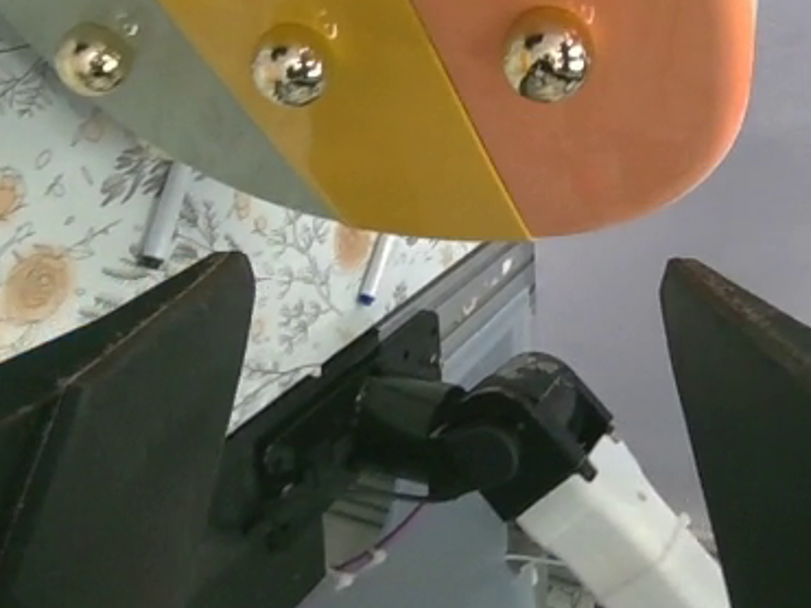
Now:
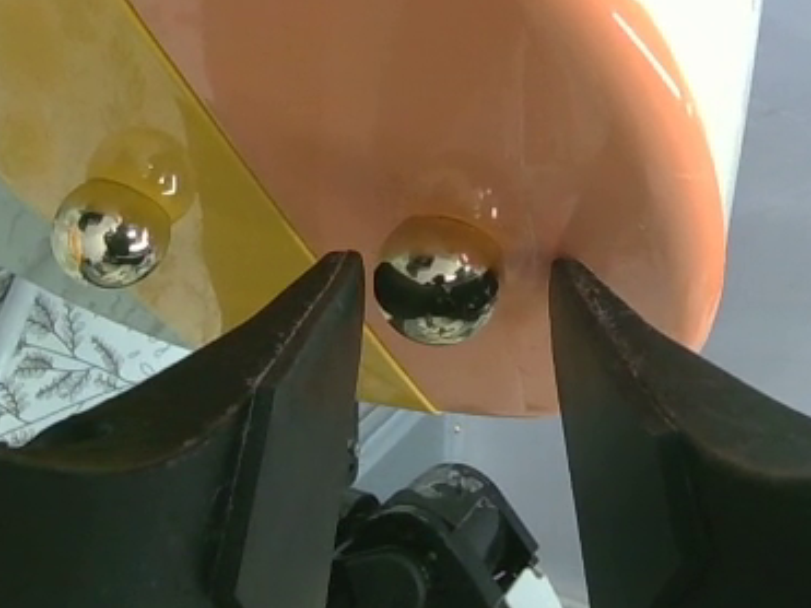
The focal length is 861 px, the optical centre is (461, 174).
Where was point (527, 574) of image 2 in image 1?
[606, 439]
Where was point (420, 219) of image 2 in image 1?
[536, 10]
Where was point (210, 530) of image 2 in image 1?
on the gripper
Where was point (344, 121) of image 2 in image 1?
out of view
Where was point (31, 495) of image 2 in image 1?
on the gripper
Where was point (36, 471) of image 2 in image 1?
on the gripper
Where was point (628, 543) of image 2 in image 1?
on the gripper
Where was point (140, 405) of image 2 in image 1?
on the gripper
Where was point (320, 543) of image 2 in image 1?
on the gripper
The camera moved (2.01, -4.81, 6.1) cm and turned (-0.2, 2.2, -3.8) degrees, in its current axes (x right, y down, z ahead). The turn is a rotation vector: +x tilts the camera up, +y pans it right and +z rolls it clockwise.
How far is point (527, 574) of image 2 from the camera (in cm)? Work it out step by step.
In image 1: (606, 439)
Lens distortion: small
Without the rotation = (606, 439) rotated by (0.2, -2.2, 3.8) degrees = (554, 442)
Shift in y = 442 - 574 = -132 px
Pixels from centre = 442 - 174 = 268 px
Depth = (focal length × move down - pixels from centre × move ahead) / shift = (861 × (-4.81) - 268 × 6.1) / (-132) = (-4141.41 - 1634.8) / (-132) = -5776.21 / (-132) = 43.8 cm
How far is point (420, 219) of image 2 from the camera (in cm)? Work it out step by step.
In image 1: (536, 10)
Lens distortion: small
Without the rotation = (536, 10) rotated by (0.2, -2.2, 3.8) degrees = (514, 12)
Shift in y = 12 - 219 = -207 px
Pixels from centre = 12 - 174 = -162 px
Depth = (focal length × move down - pixels from centre × move ahead) / shift = (861 × (-4.81) - (-162) × 6.1) / (-207) = (-4141.41 - (-988.2)) / (-207) = -3153.21 / (-207) = 15.2 cm
